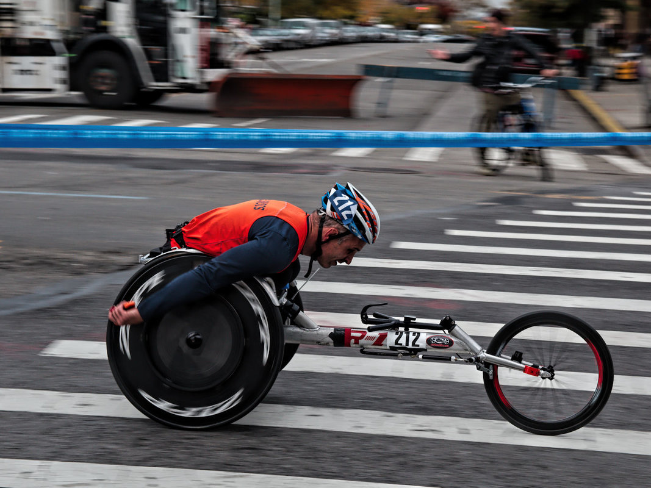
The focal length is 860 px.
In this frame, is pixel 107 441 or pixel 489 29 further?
pixel 489 29

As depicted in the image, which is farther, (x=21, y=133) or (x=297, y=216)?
(x=21, y=133)

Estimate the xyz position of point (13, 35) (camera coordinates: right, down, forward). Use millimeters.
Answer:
(-6650, -4444, 18318)

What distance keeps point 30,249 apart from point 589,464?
591cm

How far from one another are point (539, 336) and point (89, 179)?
910 centimetres

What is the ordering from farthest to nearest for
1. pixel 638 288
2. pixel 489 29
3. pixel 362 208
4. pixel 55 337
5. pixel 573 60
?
1. pixel 573 60
2. pixel 489 29
3. pixel 638 288
4. pixel 55 337
5. pixel 362 208

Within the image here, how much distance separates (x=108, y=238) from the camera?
28.8 ft

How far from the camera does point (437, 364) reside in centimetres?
561

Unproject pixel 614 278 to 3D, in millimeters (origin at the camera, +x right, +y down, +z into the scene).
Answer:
(2674, 319, 7979)

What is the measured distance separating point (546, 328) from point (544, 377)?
0.28 meters

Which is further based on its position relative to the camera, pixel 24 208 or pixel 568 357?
pixel 24 208

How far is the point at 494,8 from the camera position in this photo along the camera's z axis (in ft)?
44.4

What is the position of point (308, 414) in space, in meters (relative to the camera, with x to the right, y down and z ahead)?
(-0.09, 0.94, 4.73)

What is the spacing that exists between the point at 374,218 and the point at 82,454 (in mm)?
1831

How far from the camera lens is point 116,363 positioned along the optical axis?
14.3 feet

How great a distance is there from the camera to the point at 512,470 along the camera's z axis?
4.14m

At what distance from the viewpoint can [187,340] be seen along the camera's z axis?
4.29 meters

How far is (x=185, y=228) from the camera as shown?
4.45 meters

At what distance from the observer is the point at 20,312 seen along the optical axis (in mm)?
6417

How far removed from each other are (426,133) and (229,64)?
11.1 metres

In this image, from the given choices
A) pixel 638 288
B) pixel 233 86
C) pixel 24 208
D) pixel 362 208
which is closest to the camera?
pixel 362 208

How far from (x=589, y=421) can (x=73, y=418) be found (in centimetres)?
274

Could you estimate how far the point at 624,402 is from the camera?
199 inches
